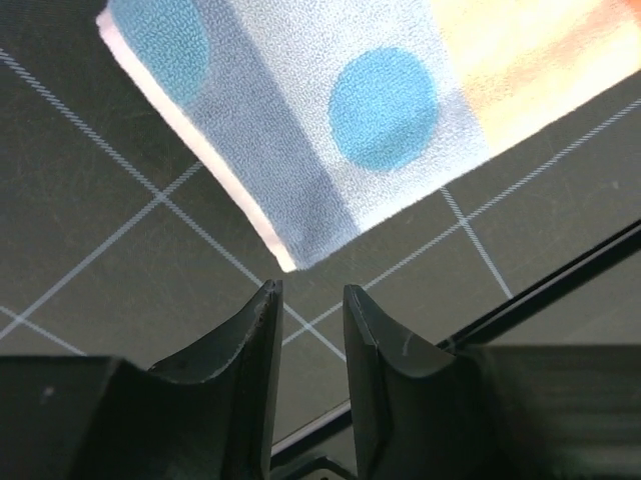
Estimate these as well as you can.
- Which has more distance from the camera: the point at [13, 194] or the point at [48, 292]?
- The point at [48, 292].
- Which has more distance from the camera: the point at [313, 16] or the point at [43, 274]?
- The point at [43, 274].
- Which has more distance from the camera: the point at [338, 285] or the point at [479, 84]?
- The point at [338, 285].
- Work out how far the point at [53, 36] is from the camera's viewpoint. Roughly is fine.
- ~14 cm.
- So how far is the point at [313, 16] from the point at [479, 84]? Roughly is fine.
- ~7 cm.
